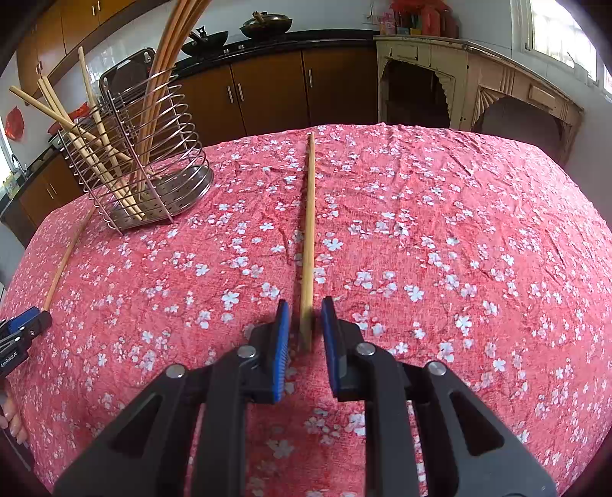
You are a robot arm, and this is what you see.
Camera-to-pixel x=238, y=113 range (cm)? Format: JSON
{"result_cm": 108.3}
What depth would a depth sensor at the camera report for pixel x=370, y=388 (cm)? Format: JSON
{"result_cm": 6.1}
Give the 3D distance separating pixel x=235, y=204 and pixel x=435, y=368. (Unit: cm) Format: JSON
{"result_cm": 18.6}
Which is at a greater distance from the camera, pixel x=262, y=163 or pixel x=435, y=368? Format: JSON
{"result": "pixel x=262, y=163"}
